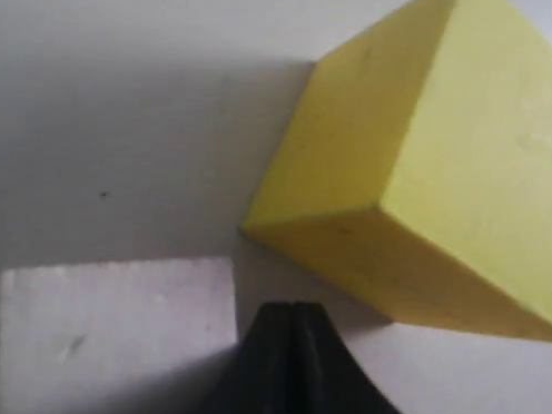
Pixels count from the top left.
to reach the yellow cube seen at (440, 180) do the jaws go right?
Yes.
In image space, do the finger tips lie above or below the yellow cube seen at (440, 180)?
Below.
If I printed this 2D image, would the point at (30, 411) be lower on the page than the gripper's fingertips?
Yes.
